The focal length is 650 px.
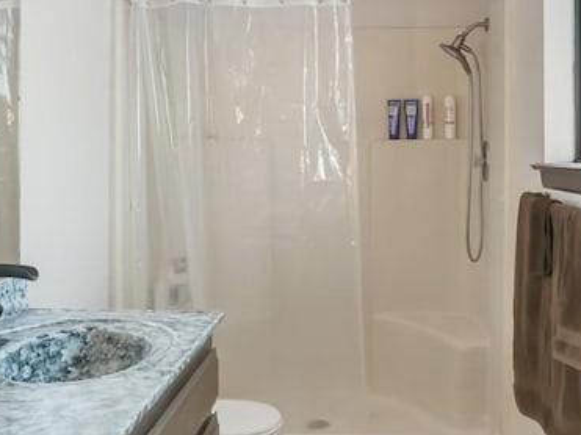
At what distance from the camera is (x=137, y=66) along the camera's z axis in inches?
103

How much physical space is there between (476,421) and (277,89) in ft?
5.31

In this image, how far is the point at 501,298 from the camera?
262 centimetres

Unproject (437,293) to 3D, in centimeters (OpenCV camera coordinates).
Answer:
(73, 38, 320)

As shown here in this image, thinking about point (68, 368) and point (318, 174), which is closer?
point (68, 368)

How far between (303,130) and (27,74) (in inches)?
43.4

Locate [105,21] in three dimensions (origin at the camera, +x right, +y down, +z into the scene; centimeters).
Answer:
(-69, -74, 253)

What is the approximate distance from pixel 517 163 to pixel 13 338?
5.95 ft

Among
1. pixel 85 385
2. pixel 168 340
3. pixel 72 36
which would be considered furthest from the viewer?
pixel 72 36

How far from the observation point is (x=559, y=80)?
2.13 meters

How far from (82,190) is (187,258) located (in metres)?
0.55

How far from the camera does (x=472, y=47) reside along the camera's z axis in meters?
3.04

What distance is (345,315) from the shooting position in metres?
2.73

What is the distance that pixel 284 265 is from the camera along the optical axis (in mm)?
2784

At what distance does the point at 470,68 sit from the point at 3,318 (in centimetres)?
226

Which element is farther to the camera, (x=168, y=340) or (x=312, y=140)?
(x=312, y=140)

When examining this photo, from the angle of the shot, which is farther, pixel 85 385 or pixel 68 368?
pixel 68 368

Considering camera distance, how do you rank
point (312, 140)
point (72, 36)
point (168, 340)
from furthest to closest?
point (312, 140) > point (72, 36) > point (168, 340)

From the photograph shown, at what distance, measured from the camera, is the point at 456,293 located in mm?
3192

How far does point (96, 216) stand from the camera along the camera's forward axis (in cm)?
245

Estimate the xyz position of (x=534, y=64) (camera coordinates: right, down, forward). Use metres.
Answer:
(0.85, -0.53, 2.25)

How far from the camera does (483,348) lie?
2737 mm

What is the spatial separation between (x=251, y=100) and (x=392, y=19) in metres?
0.97
